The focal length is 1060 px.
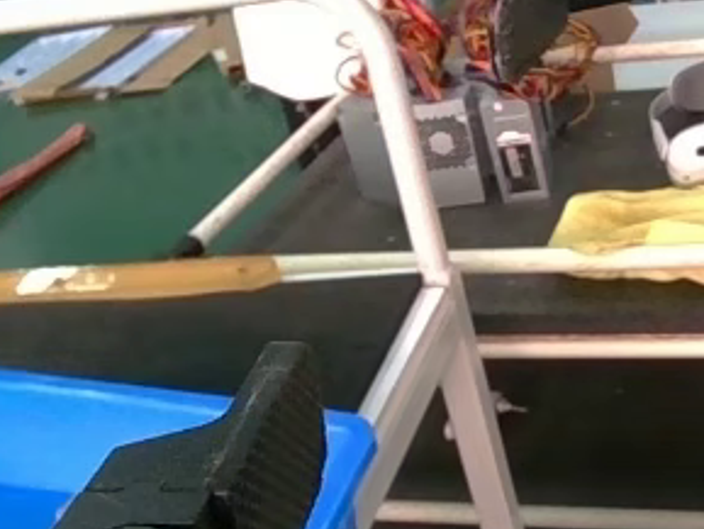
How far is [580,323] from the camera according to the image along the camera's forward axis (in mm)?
1116

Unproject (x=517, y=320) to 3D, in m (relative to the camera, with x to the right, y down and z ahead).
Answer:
(0.180, 0.061, 1.145)

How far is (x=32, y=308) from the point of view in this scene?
95.3cm

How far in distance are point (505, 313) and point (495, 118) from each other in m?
0.340

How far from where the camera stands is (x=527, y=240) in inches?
49.85

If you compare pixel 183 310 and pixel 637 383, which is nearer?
pixel 183 310

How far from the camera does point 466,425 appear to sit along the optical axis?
0.872m

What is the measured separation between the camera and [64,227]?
12.830ft

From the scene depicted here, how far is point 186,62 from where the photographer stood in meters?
5.409

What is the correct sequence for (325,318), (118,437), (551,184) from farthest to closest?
(551,184), (325,318), (118,437)

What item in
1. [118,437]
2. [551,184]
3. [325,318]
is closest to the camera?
[118,437]

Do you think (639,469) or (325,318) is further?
(639,469)

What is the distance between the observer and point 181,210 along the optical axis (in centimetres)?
392.8

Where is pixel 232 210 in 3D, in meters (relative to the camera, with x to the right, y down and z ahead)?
(-0.150, -0.070, 1.496)

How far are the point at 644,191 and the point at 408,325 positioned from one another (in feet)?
2.138

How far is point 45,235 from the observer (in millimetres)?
3879

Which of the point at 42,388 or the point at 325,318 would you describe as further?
the point at 325,318

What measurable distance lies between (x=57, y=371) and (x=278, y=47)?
3.896 feet

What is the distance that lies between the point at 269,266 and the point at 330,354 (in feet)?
0.523

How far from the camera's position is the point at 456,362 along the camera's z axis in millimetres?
839

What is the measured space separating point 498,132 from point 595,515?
20.28 inches

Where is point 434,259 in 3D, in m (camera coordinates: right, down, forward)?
(0.064, -0.003, 0.806)

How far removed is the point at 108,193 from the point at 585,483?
9.879 ft
